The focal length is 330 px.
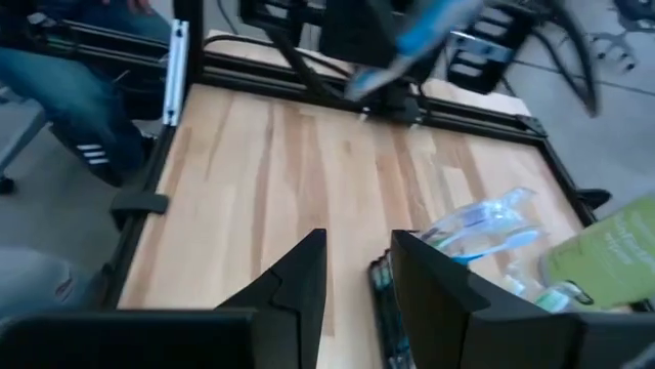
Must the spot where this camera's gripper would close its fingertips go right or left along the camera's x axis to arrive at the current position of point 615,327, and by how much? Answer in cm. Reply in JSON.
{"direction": "right", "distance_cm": 1.9}

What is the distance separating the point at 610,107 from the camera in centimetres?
315.4

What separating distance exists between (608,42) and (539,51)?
1.27 m

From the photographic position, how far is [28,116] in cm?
126.9

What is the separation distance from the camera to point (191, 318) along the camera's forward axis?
1.38 inches

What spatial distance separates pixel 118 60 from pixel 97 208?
901 millimetres

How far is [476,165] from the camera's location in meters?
0.64

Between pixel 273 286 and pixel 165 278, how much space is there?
0.35 m

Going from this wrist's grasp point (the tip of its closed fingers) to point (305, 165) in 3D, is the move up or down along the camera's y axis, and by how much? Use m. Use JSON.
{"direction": "up", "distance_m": 0.050}

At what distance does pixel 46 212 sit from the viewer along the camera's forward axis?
115.6cm

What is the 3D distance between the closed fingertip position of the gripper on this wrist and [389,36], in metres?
0.09

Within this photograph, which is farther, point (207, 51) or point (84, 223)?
point (84, 223)

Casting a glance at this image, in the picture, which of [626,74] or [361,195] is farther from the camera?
[626,74]

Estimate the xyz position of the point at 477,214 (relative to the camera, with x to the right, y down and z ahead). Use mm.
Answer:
(128, 25, 283)

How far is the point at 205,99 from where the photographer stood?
0.55 metres

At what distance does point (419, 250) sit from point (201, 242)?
36.6 centimetres

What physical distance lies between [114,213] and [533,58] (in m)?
4.07

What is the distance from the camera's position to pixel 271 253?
41.7cm

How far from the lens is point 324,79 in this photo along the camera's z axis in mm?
640

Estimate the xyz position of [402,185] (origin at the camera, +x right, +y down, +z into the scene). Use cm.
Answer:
(12.5, -0.1, 55.2)

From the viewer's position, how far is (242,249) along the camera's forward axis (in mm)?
410

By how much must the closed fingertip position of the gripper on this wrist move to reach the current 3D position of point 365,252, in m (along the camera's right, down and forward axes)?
(0.042, 0.073, 0.346)

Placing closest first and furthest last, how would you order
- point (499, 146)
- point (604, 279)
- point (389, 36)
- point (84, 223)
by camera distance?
point (389, 36) → point (604, 279) → point (499, 146) → point (84, 223)

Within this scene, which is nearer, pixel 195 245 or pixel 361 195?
pixel 195 245

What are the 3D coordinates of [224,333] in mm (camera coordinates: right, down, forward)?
(-11, 15, 34)

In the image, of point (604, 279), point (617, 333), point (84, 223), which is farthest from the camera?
point (84, 223)

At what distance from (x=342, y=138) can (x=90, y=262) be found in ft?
3.36
